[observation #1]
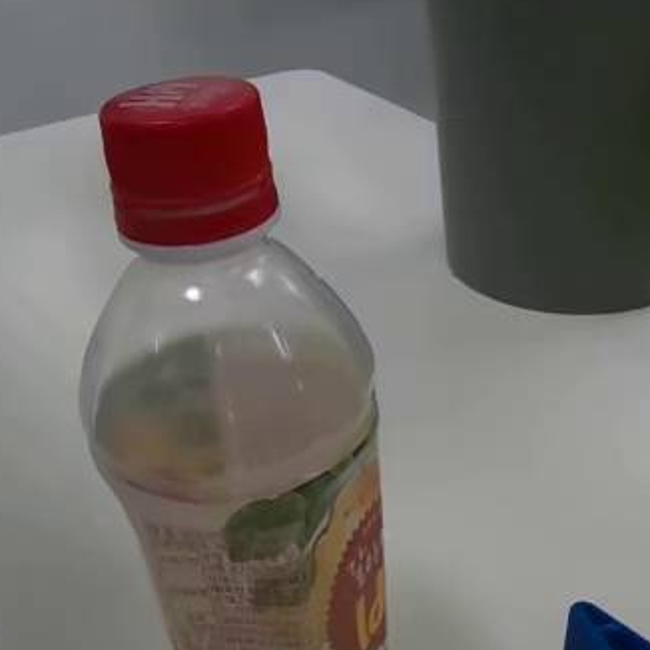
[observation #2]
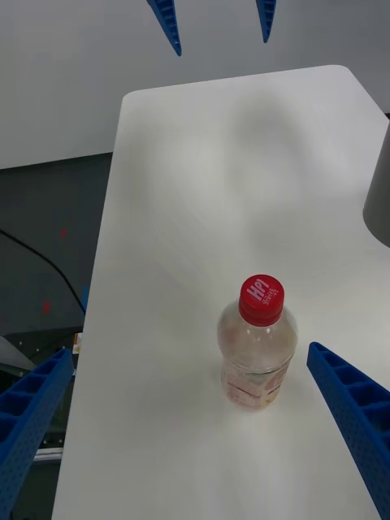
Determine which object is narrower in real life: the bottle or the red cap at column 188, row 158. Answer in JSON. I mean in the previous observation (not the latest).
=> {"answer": "red cap"}
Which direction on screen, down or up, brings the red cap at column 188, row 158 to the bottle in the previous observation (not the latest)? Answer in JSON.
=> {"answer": "down"}
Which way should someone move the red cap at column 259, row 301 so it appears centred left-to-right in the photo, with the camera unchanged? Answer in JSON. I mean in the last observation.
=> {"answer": "left"}
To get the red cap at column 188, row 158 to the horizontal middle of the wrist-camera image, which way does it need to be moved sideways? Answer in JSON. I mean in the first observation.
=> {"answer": "right"}
